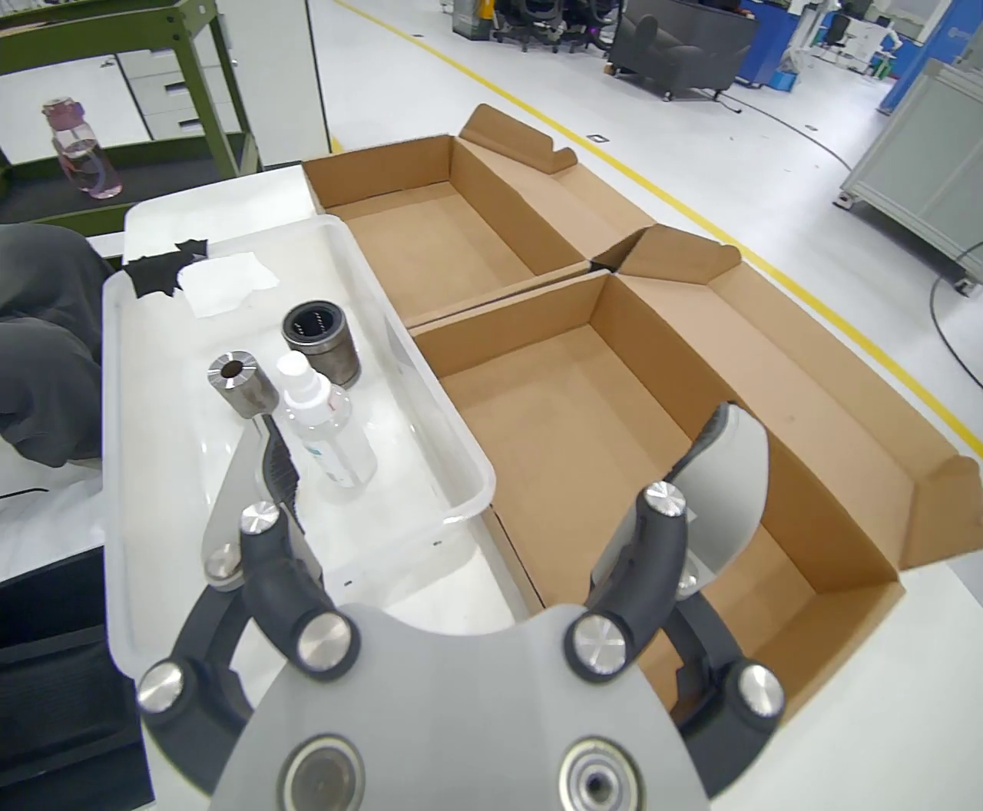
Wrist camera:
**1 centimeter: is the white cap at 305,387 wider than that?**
yes

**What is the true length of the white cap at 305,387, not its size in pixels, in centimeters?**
4.3 centimeters

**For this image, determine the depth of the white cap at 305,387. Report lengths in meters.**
0.201 meters

